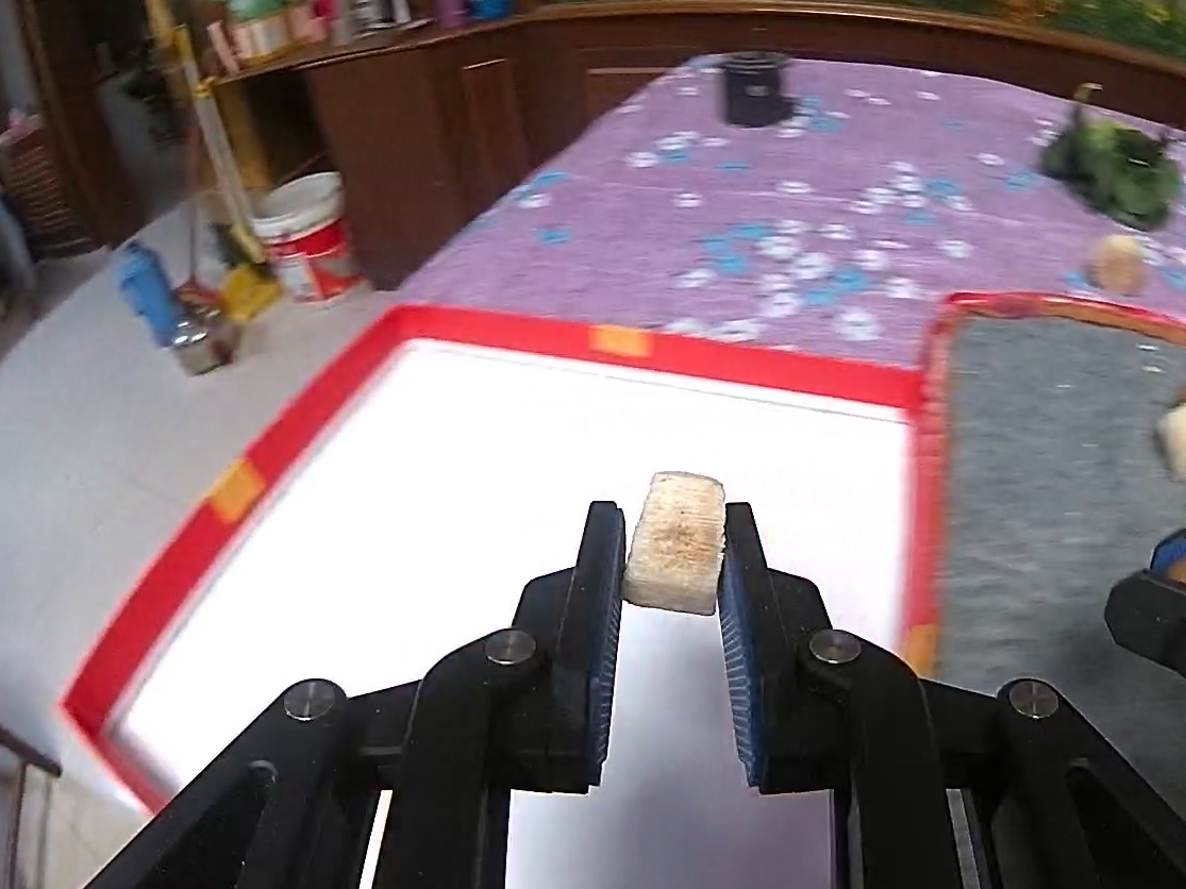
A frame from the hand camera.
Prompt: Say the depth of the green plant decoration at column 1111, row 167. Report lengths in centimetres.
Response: around 41 centimetres

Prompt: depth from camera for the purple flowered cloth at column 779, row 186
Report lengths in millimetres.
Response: around 473 millimetres

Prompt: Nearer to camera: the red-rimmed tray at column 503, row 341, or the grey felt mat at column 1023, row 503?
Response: the grey felt mat

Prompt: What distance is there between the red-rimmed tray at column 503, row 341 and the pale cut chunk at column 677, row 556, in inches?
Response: around 9 inches

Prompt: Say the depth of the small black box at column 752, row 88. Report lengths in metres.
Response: around 0.56 metres

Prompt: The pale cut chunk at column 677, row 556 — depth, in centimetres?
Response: around 10 centimetres

